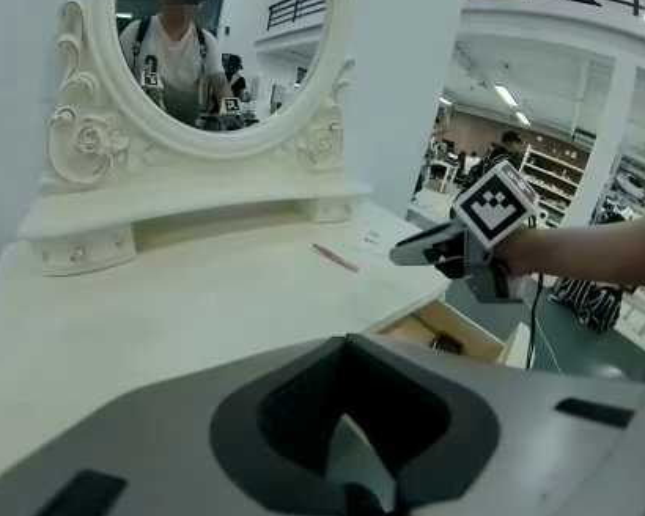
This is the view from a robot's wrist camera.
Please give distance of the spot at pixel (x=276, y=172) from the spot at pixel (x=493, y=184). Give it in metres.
About 0.480 metres

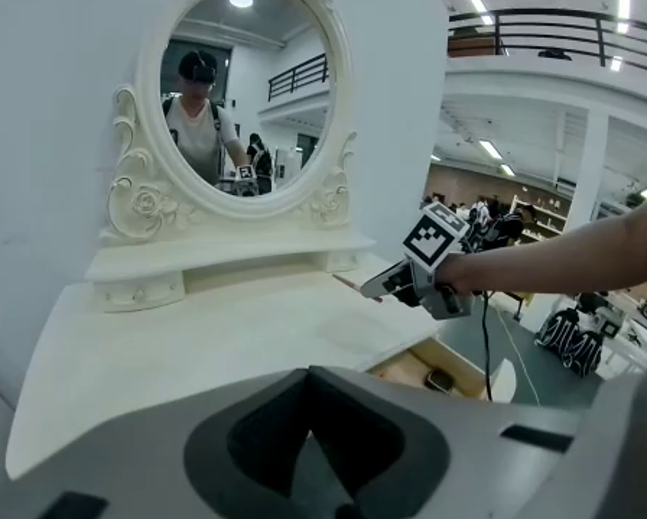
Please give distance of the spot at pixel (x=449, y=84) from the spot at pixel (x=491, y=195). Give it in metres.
About 3.132 metres

